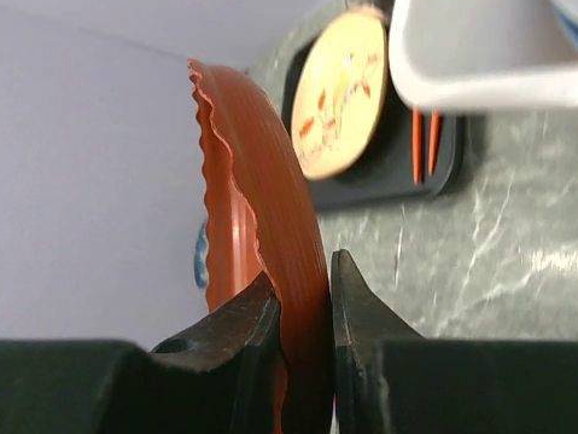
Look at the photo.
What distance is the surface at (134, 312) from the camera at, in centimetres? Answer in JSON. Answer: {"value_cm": 85.9}
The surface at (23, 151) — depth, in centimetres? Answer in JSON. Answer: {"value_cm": 79.4}
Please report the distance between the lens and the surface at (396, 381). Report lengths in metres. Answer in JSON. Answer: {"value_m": 0.032}
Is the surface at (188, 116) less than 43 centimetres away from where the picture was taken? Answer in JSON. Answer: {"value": false}
